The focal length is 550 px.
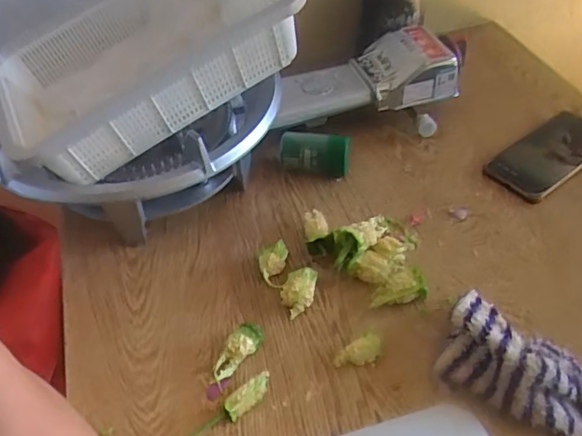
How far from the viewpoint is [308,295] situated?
0.539 m

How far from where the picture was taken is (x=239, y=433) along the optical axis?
1.538 ft

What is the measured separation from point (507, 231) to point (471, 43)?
412 mm

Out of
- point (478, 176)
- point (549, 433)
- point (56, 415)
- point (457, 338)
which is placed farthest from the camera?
point (478, 176)

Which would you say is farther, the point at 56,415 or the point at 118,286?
the point at 118,286

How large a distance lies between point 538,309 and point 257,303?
27.5 centimetres

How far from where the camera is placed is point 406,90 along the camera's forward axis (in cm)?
70.2

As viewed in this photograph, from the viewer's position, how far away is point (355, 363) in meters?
0.506

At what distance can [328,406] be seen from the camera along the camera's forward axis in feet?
1.590

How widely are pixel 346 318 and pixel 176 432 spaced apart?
0.188 m

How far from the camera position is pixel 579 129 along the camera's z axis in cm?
69.2

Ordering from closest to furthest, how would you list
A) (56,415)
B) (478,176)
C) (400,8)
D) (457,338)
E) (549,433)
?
(56,415) → (549,433) → (457,338) → (478,176) → (400,8)

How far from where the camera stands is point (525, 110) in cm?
74.9

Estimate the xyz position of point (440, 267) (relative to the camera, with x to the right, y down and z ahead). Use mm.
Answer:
(156, 52, 579)

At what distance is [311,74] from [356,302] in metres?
0.338

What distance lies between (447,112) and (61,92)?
51.4 centimetres

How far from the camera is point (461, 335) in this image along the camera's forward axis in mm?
498

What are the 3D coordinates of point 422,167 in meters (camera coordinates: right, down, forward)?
(0.163, -0.063, 0.683)

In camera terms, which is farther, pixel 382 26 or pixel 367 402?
pixel 382 26

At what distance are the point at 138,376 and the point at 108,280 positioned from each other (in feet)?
0.378

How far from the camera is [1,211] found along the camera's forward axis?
0.781 metres

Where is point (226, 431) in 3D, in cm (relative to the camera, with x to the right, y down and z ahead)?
(-5.5, 18.2, 46.9)

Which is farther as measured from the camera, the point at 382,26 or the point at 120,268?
the point at 382,26
